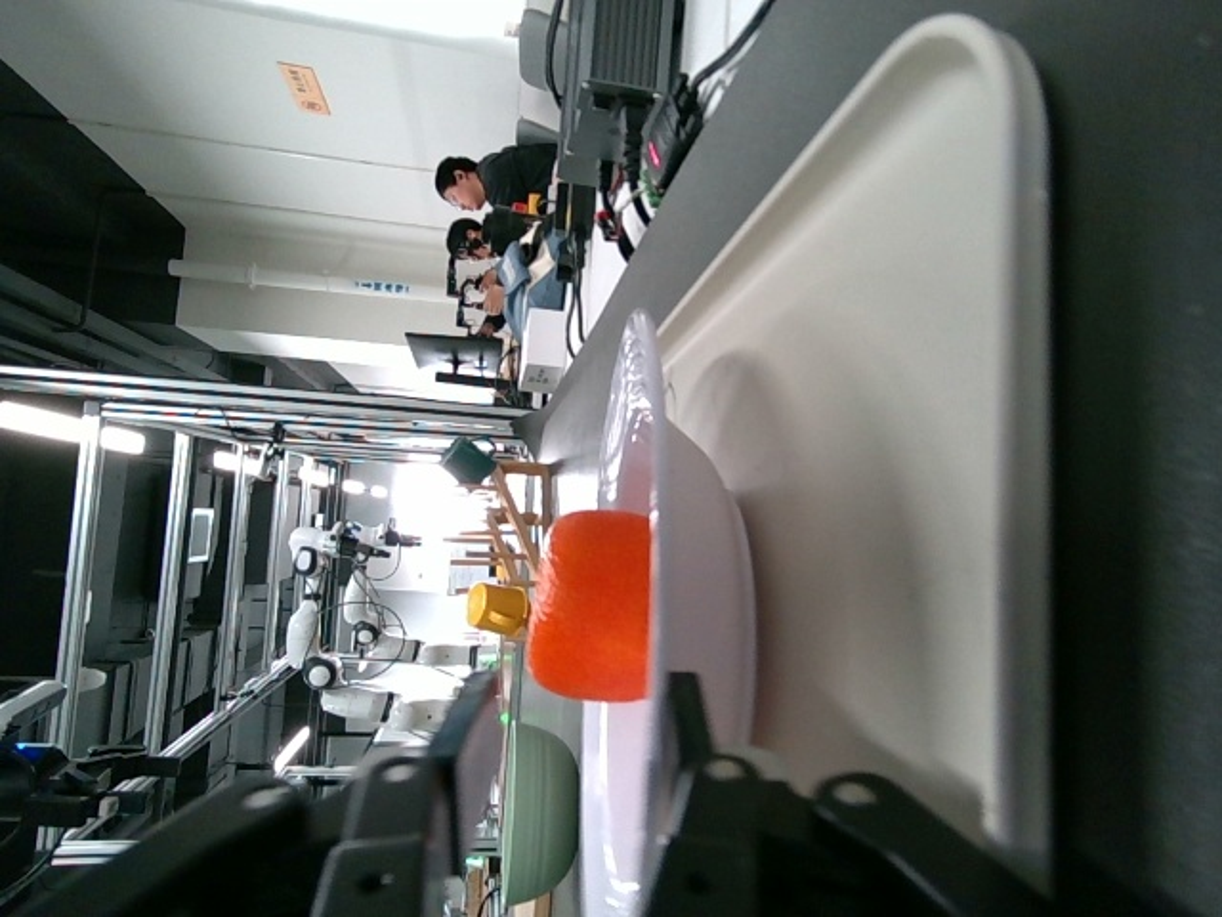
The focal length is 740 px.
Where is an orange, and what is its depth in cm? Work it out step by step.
Location: (589, 604)
Edge pixels: (588, 511), (588, 700)
Span in pixels = 700 - 511 = 189 px
True span ≈ 6.2 cm
Depth = focal length * true span / span in pixels = 740 * 6.2 / 189 = 24.3 cm
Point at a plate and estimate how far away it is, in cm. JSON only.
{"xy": [688, 575], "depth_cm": 17.4}
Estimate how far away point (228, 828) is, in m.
0.10
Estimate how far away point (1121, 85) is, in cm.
10.3
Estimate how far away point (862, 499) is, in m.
0.16
